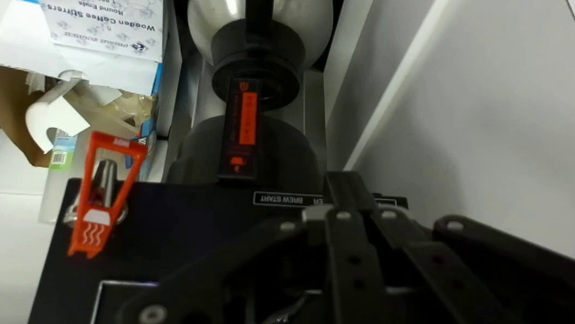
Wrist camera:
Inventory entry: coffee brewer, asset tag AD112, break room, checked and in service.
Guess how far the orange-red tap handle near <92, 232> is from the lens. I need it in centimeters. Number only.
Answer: 18.6
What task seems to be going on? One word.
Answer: Brewing
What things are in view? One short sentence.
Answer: A black coffee machine with a red-orange tap handle, a pot with a black and orange handle, a box of wooden coffee stirrers, an open cardboard box and a black gripper are in view.
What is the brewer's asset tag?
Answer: Asset tag AD112
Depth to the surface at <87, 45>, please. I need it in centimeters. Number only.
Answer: 52.1
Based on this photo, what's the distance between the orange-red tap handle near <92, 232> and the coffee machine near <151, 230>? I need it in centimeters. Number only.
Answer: 4.8
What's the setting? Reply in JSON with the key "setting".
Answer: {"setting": "coffee station"}
